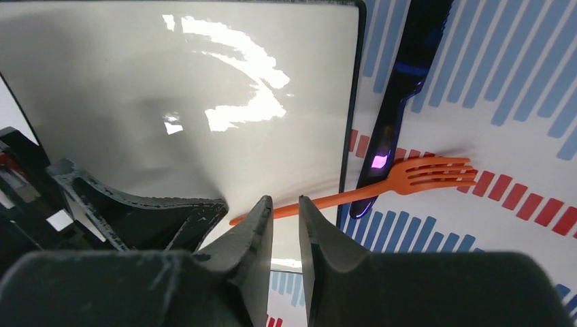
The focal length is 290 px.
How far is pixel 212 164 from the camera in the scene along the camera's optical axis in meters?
0.234

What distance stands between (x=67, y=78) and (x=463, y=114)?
0.241m

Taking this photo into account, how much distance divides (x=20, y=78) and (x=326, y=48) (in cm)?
18.9

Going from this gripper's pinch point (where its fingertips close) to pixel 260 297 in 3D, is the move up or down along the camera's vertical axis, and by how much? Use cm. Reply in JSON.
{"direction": "down", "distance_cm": 2.2}

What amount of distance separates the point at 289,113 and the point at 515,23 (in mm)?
128

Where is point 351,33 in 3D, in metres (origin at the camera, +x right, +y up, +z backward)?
(0.036, 0.076, -0.168)

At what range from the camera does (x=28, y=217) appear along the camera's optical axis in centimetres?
15.4

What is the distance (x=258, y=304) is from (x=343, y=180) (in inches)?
5.66

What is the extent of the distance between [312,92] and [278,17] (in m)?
0.049

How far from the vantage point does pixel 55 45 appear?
0.561 ft

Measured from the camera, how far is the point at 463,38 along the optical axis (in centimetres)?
14.8

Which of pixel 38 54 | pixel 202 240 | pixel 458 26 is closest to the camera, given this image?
pixel 458 26

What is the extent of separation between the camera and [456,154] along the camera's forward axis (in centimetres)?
17.4

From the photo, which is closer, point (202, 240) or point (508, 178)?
point (508, 178)

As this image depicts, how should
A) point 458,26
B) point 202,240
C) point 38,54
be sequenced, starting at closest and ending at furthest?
point 458,26 → point 38,54 → point 202,240

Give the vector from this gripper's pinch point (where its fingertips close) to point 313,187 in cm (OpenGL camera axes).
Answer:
(2.0, 0.2, -7.8)

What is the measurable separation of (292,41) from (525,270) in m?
0.167

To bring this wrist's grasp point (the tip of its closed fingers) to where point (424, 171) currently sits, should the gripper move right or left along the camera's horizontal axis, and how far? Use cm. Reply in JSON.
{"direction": "right", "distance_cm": 8.6}

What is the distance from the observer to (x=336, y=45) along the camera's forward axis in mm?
172

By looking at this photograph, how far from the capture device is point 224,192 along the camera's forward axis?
248mm

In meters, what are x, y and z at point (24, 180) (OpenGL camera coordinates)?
(-0.141, -0.008, -0.155)

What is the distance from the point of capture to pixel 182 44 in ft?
0.598

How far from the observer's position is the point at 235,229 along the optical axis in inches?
3.88

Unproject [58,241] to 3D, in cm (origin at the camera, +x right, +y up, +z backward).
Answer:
(-12.7, -4.1, -16.0)

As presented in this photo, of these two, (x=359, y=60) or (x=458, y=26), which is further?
(x=359, y=60)

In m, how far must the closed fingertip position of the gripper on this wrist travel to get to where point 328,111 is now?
0.076

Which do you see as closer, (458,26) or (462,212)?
(458,26)
